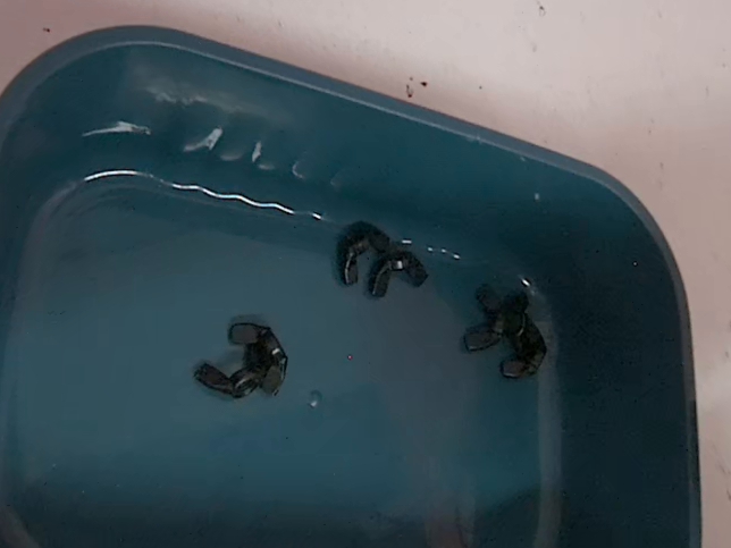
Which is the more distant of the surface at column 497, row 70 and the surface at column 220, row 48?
surface at column 497, row 70

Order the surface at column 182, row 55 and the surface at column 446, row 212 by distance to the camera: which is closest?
surface at column 182, row 55

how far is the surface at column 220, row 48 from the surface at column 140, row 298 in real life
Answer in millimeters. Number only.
85

